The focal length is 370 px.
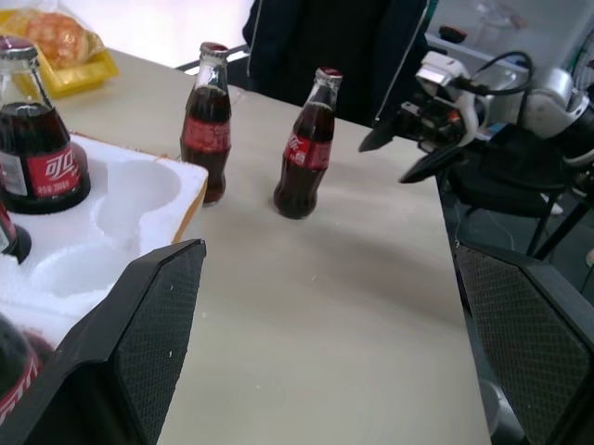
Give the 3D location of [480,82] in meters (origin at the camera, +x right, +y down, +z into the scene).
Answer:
(0.199, -0.153, 0.393)

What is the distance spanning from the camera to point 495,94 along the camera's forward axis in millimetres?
385

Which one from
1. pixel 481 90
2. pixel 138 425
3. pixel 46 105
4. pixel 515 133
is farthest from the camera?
pixel 515 133

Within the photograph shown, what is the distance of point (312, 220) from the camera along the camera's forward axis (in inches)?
18.31

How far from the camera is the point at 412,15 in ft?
2.626

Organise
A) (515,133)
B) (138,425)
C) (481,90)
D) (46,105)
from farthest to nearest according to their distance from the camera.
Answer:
(515,133)
(481,90)
(46,105)
(138,425)

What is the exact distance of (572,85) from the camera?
39.2 centimetres

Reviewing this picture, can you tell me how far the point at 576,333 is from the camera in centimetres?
6.0

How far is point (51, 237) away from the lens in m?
0.266

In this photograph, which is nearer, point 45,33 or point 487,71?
point 487,71

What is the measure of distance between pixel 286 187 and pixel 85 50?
1.370 feet

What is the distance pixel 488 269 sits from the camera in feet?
0.279

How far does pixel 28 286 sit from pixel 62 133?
127 mm

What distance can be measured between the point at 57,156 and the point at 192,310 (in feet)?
0.808

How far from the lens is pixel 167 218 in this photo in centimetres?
27.0

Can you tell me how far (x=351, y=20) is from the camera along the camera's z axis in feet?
2.725

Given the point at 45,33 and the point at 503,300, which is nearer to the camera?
the point at 503,300

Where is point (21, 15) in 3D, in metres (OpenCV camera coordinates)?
(-0.419, -0.317, 0.553)

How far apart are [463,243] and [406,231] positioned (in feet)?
1.340

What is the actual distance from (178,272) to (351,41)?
88.9 cm

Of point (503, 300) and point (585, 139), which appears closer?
point (503, 300)

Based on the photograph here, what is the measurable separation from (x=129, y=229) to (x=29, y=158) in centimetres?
8.4

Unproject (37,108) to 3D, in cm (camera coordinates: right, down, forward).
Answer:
(-18.1, -8.1, 25.3)
